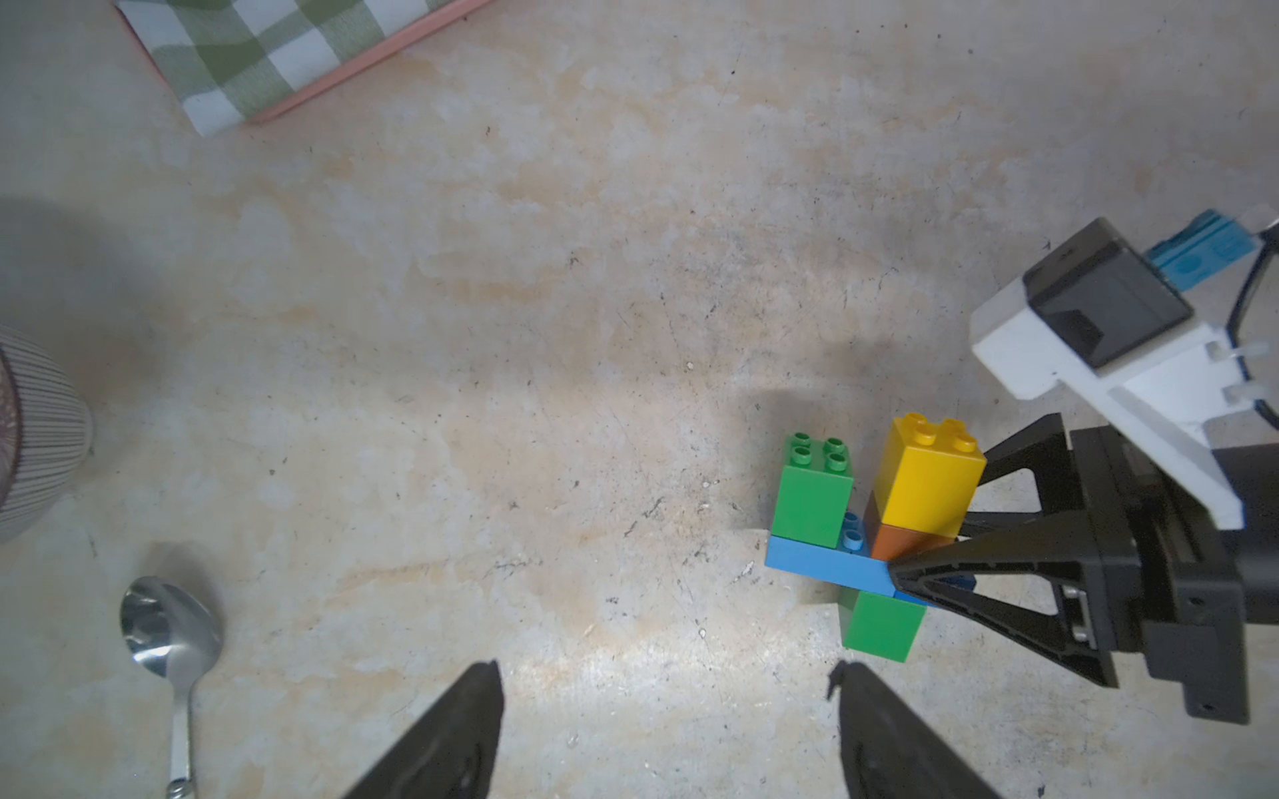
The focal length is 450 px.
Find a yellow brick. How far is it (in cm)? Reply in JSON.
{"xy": [934, 461], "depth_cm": 17.3}
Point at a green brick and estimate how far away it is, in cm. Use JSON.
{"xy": [815, 489], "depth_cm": 19.1}
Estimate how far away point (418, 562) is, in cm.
22.5
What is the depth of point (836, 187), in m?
0.251
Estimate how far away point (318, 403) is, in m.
0.218
